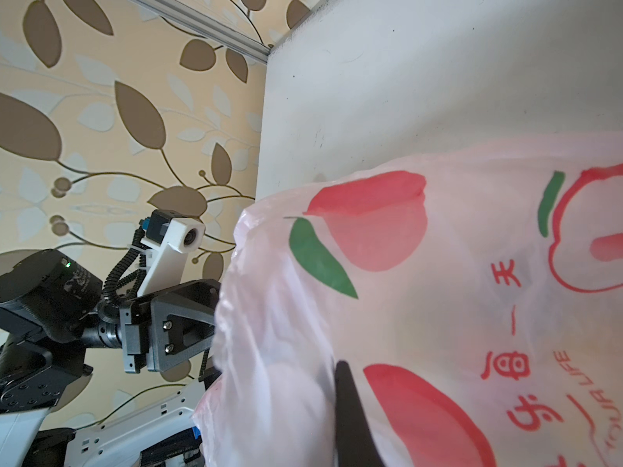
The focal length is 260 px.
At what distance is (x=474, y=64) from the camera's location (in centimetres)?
26.4

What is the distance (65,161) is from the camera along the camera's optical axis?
24.60 inches

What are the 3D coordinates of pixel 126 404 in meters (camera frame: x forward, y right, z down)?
(0.771, -0.515, 0.448)

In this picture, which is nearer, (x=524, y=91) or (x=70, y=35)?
(x=524, y=91)

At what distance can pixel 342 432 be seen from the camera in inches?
2.43

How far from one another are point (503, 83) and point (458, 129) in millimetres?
52

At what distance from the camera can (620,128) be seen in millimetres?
177

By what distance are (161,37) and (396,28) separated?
24.92 inches

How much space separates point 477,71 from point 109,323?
1.502 ft

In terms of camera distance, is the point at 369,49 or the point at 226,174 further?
the point at 226,174

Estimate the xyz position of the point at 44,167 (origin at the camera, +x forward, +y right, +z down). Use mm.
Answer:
(608, -581, -134)

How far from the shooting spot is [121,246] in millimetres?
706

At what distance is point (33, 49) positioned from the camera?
22.68 inches

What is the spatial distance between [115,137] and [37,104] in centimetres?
13.5

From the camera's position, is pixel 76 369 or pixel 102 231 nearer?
pixel 76 369

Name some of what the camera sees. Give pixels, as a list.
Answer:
- pale pink plastic bag (478,283)

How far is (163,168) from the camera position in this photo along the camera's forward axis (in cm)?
73.1

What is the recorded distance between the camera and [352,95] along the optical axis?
41.9 centimetres
